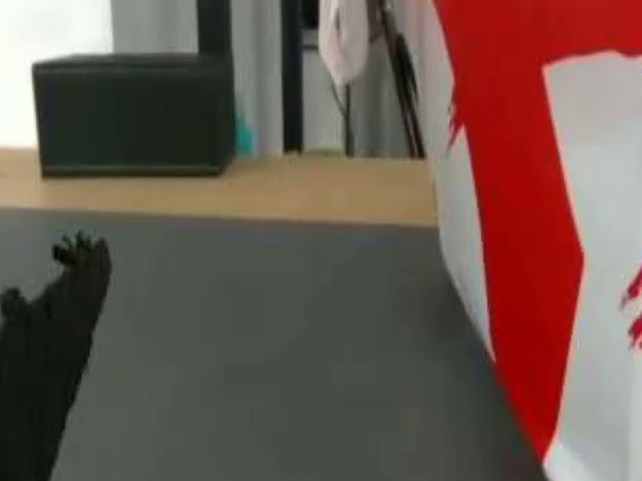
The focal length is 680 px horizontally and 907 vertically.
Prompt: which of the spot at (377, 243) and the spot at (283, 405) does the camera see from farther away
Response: the spot at (377, 243)

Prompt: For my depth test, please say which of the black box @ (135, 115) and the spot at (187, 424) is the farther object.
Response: the black box @ (135, 115)

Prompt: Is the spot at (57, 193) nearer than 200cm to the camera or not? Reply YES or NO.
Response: YES

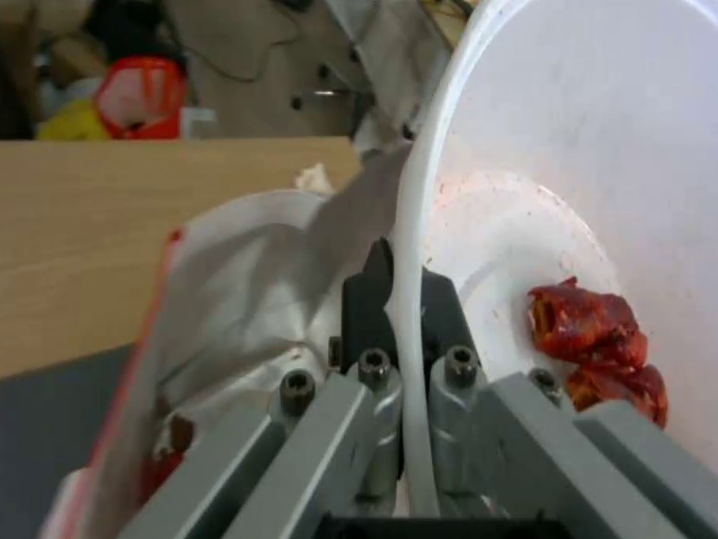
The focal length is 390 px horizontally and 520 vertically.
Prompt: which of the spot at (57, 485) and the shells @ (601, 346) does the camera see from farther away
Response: the spot at (57, 485)

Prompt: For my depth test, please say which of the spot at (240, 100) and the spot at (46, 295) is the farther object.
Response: the spot at (240, 100)

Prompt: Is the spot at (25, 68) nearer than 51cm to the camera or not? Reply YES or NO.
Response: NO

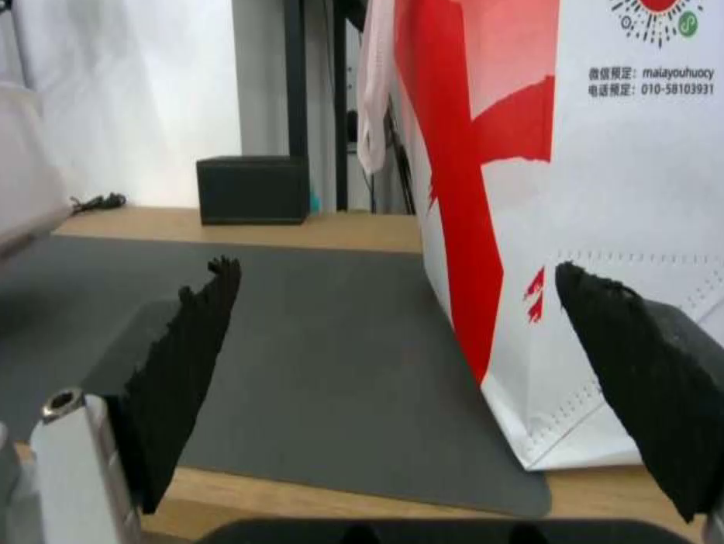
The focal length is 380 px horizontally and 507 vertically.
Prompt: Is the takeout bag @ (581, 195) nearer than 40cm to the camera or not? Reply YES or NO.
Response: YES

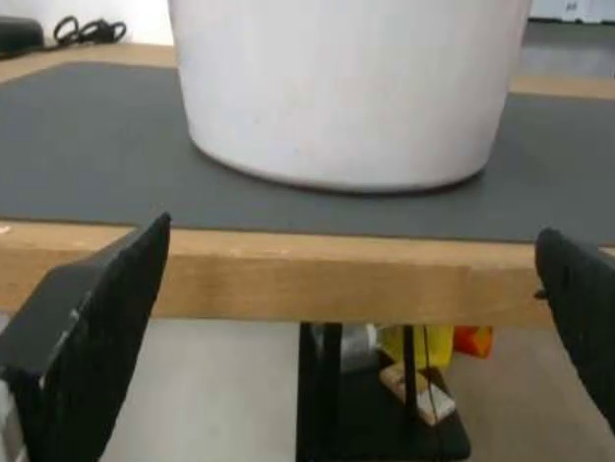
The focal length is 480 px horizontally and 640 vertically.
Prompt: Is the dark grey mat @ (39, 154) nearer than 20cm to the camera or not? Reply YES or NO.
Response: NO

